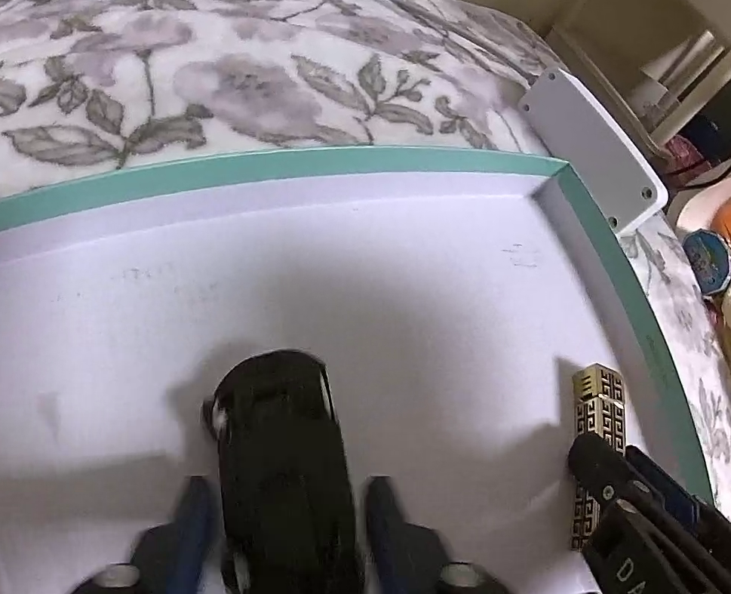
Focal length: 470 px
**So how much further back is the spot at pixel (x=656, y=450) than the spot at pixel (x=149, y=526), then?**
9.0 cm, approximately.

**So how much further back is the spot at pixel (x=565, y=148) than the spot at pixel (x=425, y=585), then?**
21.5 cm, approximately.

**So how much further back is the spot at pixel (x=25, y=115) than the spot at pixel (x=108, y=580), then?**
10.5 cm, approximately.

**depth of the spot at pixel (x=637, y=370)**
Somewhere near 21.1 cm.

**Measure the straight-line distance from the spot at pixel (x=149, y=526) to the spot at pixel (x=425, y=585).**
It's about 8.5 cm.

